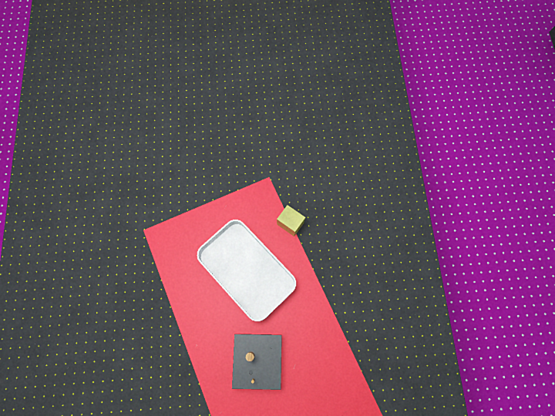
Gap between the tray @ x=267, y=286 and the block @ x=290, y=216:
5.9 cm
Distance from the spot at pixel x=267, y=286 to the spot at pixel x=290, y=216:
16.7 cm
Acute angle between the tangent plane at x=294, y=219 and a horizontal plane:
0 degrees
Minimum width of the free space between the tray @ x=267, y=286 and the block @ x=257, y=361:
2.7 cm
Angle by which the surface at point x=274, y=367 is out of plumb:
90 degrees
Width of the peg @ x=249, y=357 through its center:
1.7 cm
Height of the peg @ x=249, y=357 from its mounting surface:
3.2 cm
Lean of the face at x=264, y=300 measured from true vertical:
90 degrees
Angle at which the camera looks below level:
74 degrees
